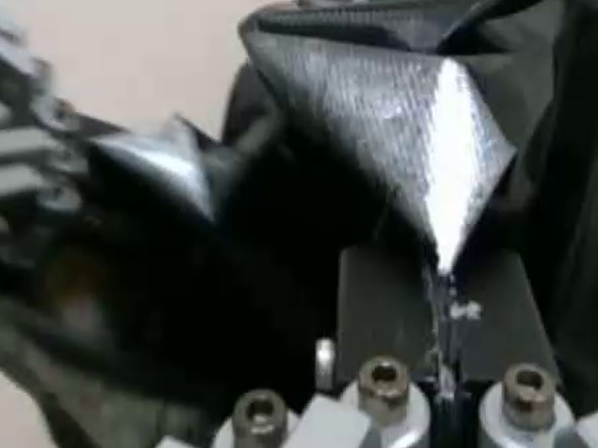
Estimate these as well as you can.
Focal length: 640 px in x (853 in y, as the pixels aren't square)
distance from camera to the spot at (363, 110)? A rough figure will do. Use a full sentence.
=> The distance between the camera and the spot at (363, 110) comes out to 5 inches.
depth of the spot at (330, 149)
A rough figure will do. Use a full sentence.
=> The spot at (330, 149) is at a depth of 5 inches.
how far is it the spot at (330, 149) to the spot at (170, 65)
A rough figure will do. Use a full sentence.
=> A string stretched from the spot at (330, 149) to the spot at (170, 65) would measure 11 inches.
Find the real distance, not the image one, between the spot at (475, 74) and the spot at (363, 110). A rough figure will do. Use a full sentence.
=> The distance separating the spot at (475, 74) and the spot at (363, 110) is roughly 1 inch.
